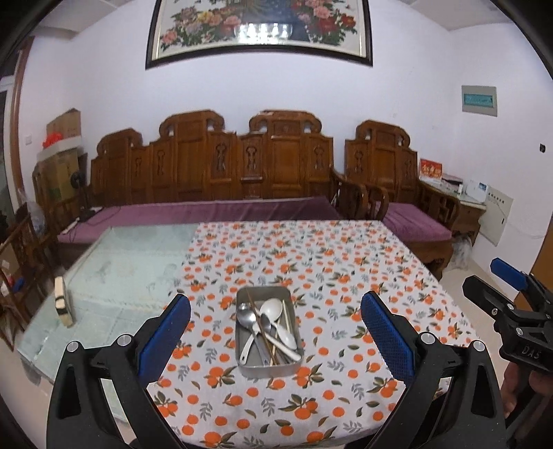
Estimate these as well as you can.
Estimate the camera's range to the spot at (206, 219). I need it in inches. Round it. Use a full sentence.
Relative to the camera, the spot at (206, 219) sits at a depth of 47 in.
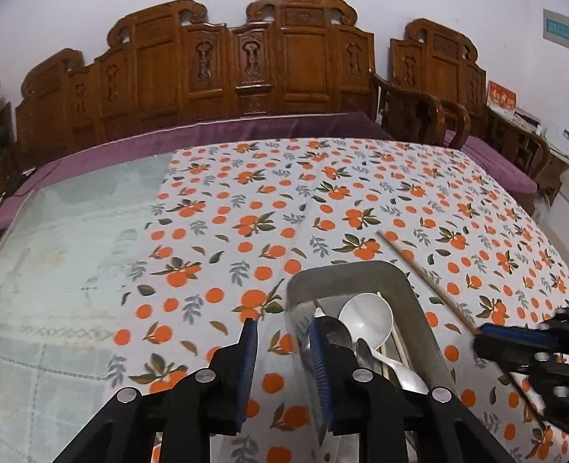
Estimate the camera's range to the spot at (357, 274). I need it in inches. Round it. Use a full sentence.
Relative to the camera, the spot at (357, 274) sits at a depth of 10 in.
